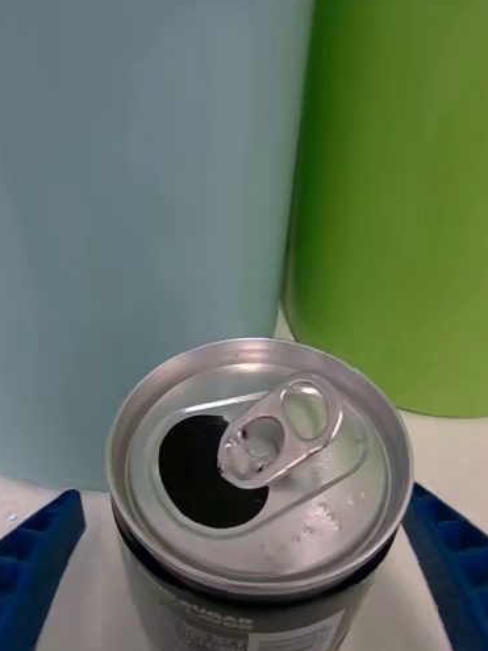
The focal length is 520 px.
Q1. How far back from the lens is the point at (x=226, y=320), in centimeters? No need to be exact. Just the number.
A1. 17

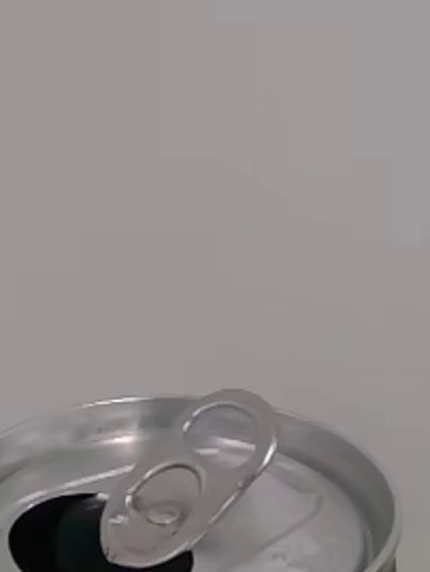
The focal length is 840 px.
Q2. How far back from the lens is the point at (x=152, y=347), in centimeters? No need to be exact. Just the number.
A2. 21

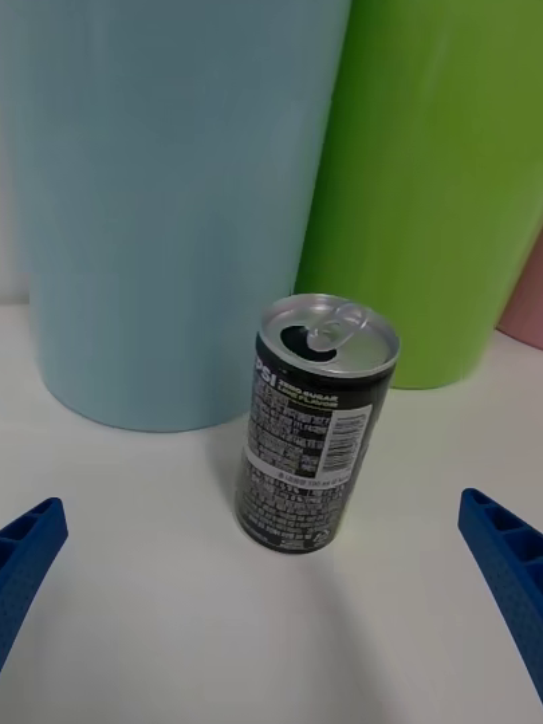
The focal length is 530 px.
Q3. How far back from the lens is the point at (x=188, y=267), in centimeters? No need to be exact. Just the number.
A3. 23

